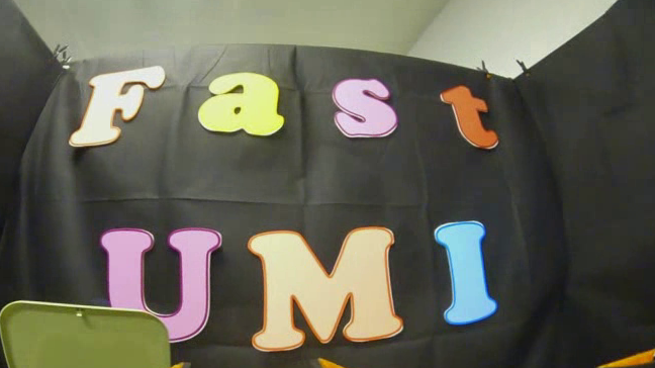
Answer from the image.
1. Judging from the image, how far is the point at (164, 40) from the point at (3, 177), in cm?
178.3 cm
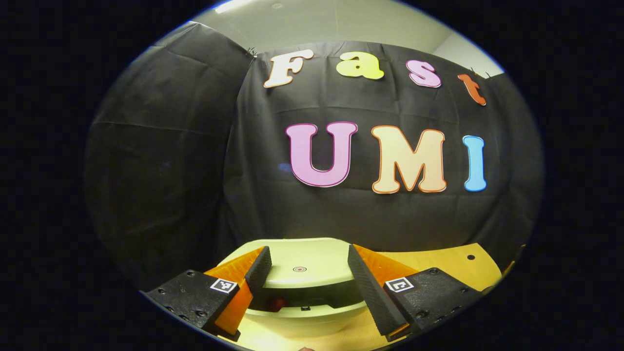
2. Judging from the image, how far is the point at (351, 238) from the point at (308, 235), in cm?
20.5 cm
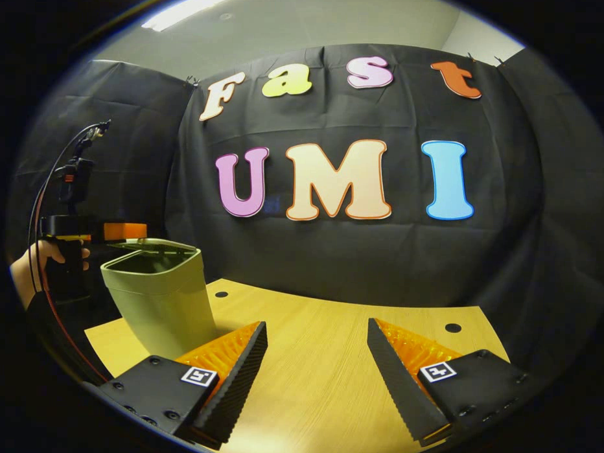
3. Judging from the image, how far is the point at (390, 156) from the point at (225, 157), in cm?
69.9 cm
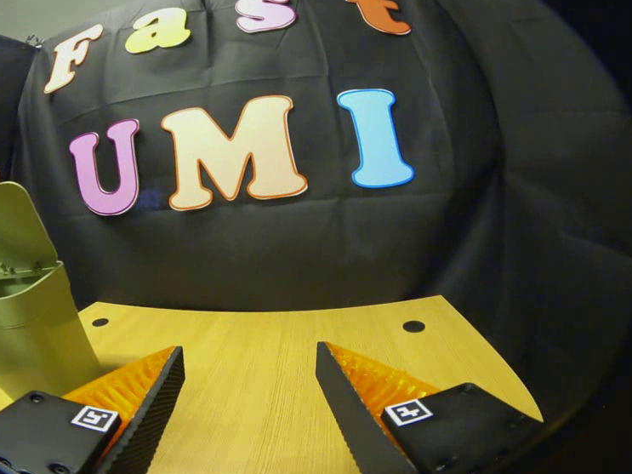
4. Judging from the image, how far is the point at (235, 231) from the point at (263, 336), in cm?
31.6 cm
